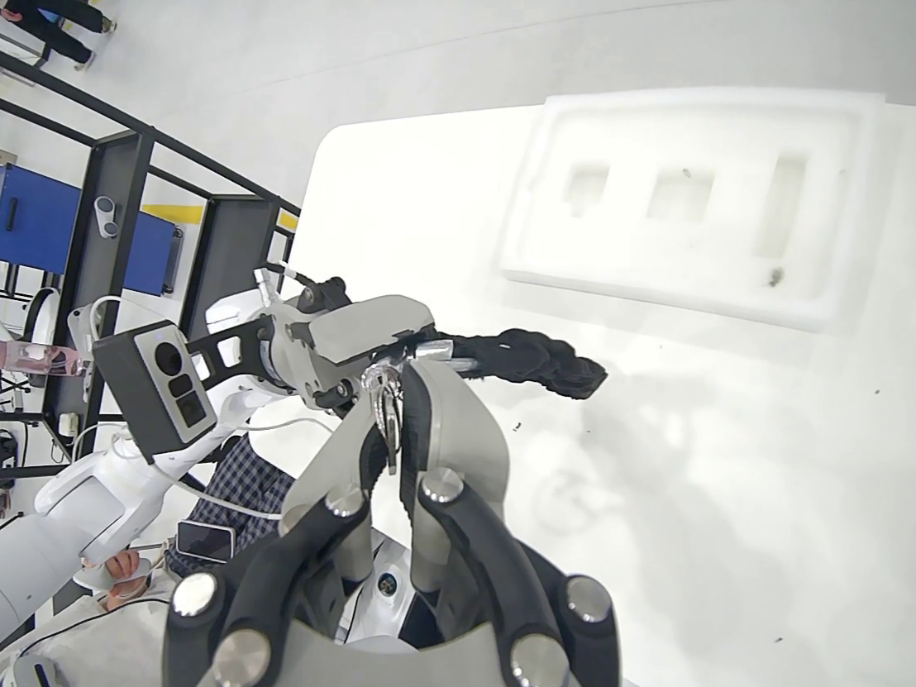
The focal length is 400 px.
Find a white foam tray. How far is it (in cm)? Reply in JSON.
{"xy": [708, 102], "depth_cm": 34.7}
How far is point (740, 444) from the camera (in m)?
0.351
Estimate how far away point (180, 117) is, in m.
2.151
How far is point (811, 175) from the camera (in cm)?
30.8
